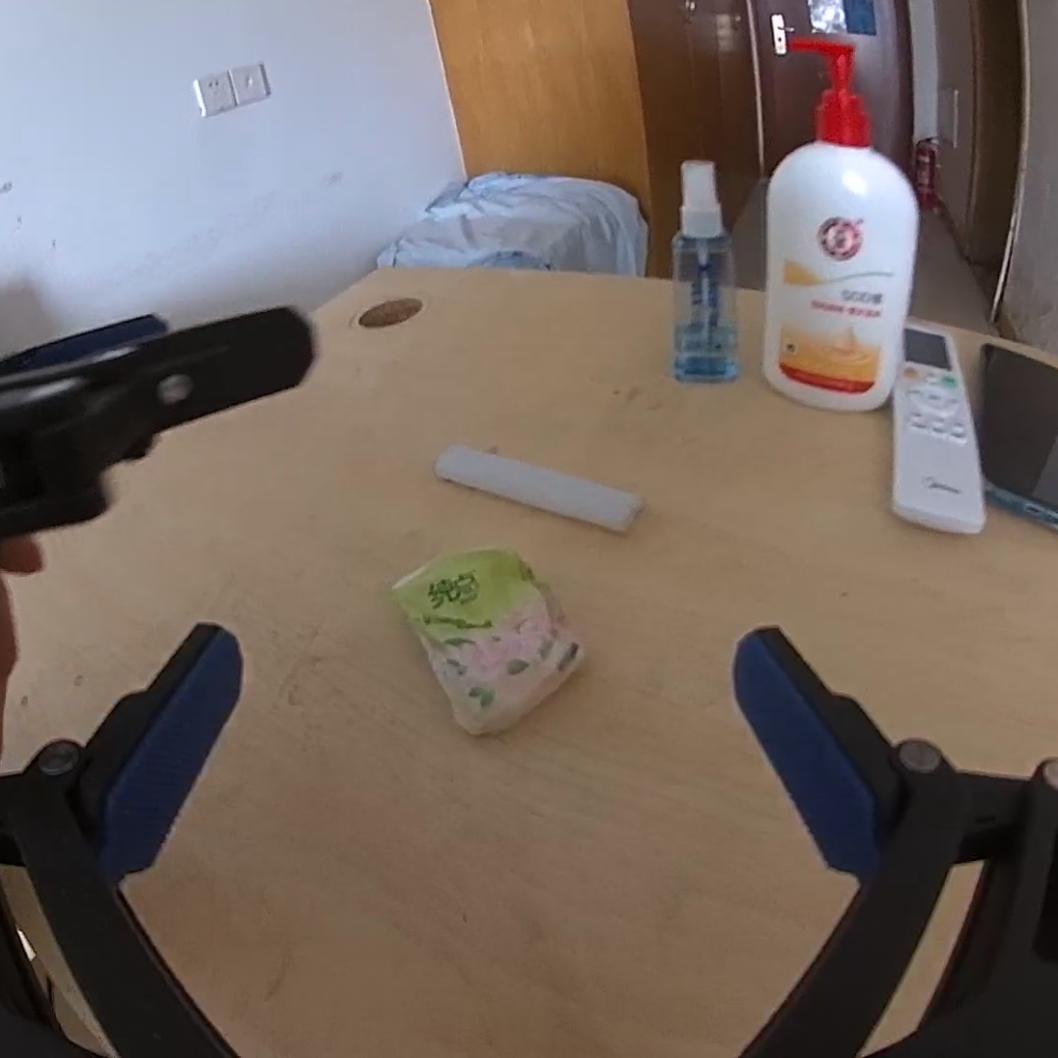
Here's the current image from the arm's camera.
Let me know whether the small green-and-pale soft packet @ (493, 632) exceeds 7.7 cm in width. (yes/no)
No
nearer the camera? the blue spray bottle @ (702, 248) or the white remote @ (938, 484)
The white remote
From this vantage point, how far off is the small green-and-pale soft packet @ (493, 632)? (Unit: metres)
0.209 m
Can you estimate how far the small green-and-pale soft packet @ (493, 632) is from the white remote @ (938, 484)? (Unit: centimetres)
21.0 cm
